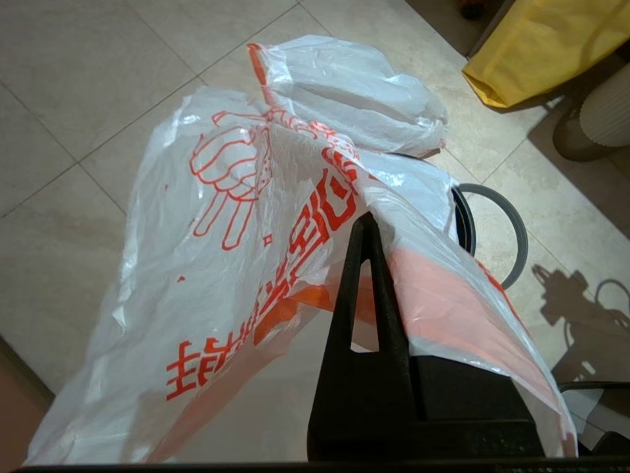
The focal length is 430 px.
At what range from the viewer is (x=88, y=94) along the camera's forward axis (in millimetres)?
932

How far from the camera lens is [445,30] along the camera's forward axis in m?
1.033

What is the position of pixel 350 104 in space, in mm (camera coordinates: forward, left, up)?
(725, -60, 223)

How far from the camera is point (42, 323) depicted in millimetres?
832

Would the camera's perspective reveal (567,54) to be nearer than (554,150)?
Yes

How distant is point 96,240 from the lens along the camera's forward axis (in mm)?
870

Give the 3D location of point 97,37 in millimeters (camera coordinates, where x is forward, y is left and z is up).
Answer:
(961, 466, 429)

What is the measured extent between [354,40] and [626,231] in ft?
2.590

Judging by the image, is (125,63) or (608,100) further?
(125,63)

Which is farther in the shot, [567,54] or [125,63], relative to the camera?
[125,63]

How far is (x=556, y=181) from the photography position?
0.971m

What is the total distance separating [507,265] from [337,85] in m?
0.547

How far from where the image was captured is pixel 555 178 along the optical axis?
0.974m

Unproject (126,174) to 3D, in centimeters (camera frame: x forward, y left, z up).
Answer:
(90.2, 38.2, 12.6)

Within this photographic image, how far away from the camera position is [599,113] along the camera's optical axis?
84.4cm

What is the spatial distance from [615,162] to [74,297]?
1239mm

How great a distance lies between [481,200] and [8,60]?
1045mm

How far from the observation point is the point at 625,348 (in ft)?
2.938

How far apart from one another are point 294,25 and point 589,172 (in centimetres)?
78.4

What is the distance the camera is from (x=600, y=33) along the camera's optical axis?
2.532 ft

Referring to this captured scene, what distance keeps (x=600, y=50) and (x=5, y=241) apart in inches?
47.68
